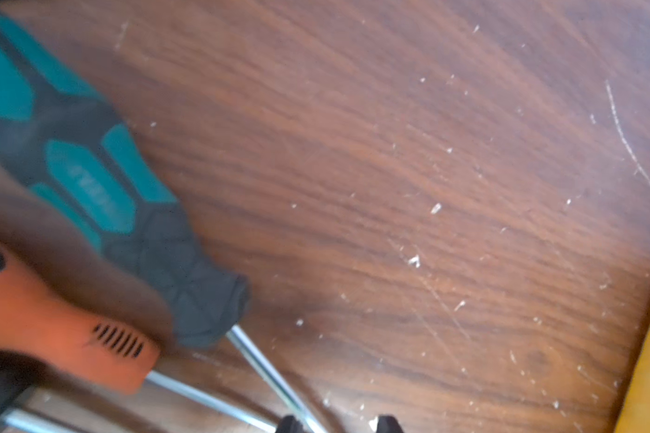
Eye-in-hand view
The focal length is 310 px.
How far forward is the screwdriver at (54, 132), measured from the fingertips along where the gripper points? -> about 0.015 m
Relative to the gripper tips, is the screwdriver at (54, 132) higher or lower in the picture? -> higher
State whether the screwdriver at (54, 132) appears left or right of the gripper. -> left
